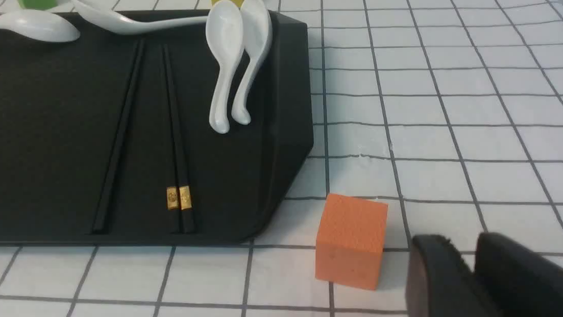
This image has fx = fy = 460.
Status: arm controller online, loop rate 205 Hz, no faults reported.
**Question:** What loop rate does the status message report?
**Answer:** The status message reports a loop rate of 205 Hz.

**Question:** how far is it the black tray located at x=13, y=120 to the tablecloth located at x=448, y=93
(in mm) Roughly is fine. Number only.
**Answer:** 355

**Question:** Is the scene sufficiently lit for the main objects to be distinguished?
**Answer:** Yes, the lighting is bright enough to distinguish the main objects clearly.

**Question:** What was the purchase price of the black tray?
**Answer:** The photo cannot show its price.

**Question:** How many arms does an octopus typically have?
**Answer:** Eight arms.

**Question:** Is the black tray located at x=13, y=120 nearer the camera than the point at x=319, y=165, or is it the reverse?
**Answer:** point at x=319, y=165

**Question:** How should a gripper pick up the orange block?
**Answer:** It should grasp two opposite sides with gentle, even pressure and lift straight up.

